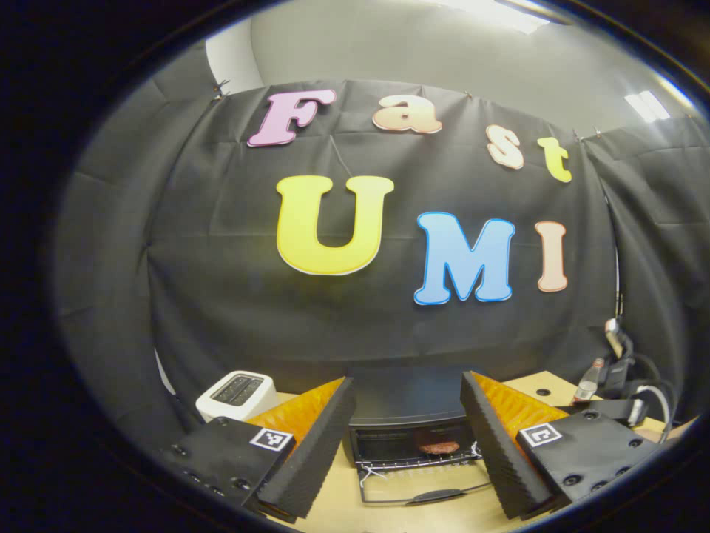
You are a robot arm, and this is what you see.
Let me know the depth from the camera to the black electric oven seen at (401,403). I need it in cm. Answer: It's roughly 35.9 cm from the lens.
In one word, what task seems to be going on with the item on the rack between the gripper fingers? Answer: Baking
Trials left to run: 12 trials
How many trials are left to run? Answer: There are 12 trials left to run.
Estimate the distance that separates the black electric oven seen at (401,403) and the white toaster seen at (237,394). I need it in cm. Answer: Looks like 35.3 cm.
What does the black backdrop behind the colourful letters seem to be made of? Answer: Draped fabric
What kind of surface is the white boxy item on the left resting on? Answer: A light wood-coloured table
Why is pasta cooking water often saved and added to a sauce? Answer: Its starch helps thicken the sauce and makes it cling to the pasta.
